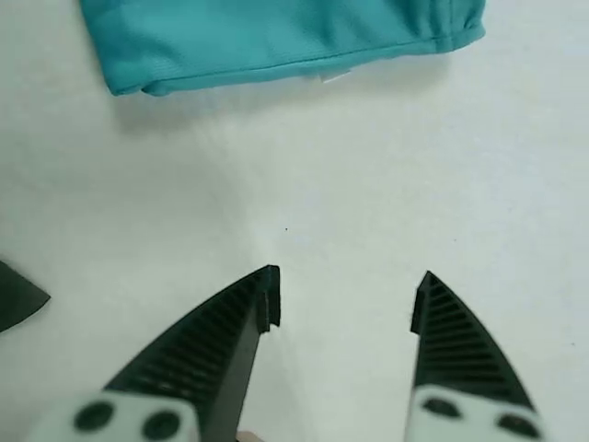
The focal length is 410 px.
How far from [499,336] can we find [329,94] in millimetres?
154

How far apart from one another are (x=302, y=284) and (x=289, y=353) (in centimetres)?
4.0

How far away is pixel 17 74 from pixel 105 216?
0.07 meters

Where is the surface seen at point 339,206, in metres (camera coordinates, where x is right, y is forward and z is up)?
(0.017, 0.203, 0.007)

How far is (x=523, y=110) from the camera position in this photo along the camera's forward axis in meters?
0.19

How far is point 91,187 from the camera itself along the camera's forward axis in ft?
0.66

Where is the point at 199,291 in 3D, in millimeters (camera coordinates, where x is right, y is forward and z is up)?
(-54, 214, -36)

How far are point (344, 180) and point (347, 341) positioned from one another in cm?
8.6

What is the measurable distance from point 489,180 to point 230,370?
6.26 inches

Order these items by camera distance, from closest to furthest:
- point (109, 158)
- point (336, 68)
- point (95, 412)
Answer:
point (95, 412) → point (336, 68) → point (109, 158)

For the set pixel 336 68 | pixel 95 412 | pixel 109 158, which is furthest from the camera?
pixel 109 158

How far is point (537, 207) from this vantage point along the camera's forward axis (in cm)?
20.3

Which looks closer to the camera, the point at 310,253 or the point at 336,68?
the point at 336,68

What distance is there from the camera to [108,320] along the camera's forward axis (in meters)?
0.22

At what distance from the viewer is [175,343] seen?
9.6cm

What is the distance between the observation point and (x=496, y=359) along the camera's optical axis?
0.09m

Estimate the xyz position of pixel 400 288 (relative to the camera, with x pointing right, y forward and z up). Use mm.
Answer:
(50, 214, -35)

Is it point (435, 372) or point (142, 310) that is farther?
point (142, 310)

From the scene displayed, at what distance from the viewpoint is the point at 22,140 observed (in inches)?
7.65

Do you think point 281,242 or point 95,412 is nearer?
point 95,412

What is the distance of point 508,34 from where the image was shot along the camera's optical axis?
183 millimetres

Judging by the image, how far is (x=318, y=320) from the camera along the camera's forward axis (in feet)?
0.72

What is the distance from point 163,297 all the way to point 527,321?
0.625ft
